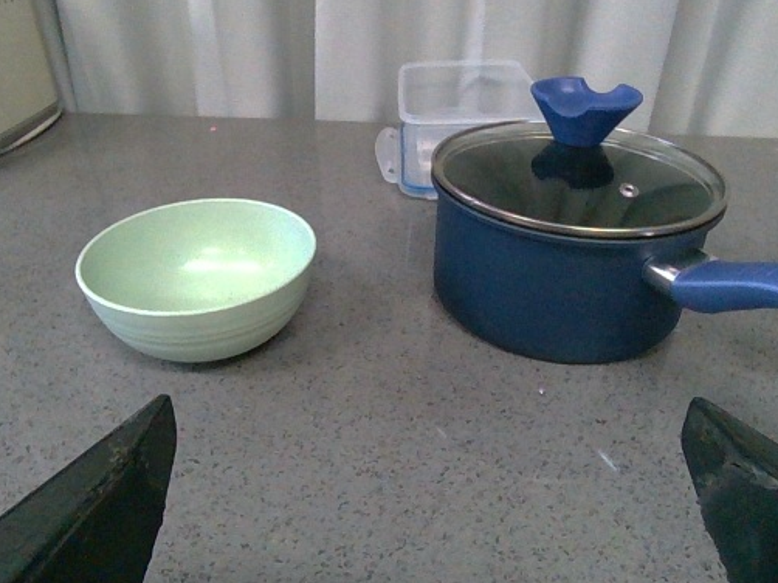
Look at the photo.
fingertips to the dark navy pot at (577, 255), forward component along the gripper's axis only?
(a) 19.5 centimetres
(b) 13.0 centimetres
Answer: (a) 19.5 centimetres
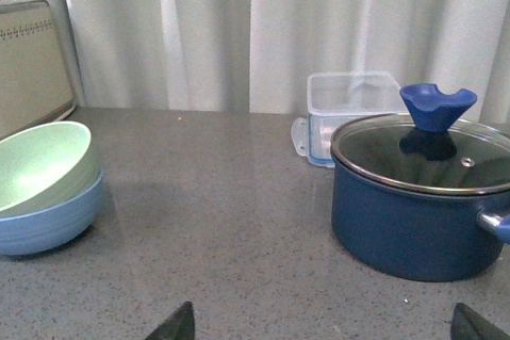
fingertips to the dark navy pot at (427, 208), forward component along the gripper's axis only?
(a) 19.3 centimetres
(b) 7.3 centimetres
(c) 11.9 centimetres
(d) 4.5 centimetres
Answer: (a) 19.3 centimetres
